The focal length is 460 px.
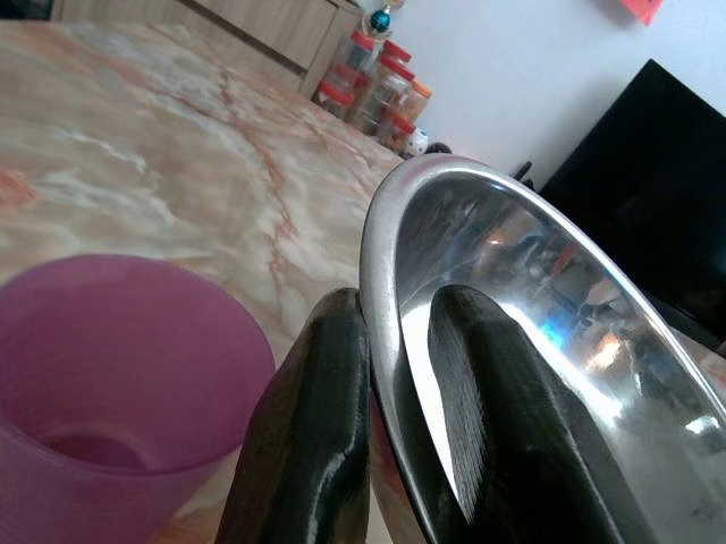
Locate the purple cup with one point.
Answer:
(108,368)

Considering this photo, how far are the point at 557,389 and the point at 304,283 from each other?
0.961 feet

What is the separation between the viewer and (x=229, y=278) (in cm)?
30.6

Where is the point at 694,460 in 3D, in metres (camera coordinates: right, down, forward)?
(0.119, 0.069, 0.166)

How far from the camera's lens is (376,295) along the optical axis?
90mm

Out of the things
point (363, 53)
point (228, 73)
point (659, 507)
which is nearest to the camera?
point (659, 507)

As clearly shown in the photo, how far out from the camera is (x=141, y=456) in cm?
18.1

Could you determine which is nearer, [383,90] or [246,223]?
[246,223]

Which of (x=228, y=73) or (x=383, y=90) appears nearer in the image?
(x=228, y=73)

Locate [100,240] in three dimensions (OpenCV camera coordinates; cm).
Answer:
(-15.6, -1.7, 26.9)

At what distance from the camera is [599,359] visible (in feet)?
0.627

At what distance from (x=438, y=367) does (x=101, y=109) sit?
0.417 meters

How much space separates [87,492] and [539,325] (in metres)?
0.165

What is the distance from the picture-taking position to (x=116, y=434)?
179 mm

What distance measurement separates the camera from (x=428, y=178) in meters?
0.130

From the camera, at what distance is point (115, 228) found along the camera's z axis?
285 millimetres

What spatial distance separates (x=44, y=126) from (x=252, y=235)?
16.4cm

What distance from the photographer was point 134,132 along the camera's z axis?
0.393 m
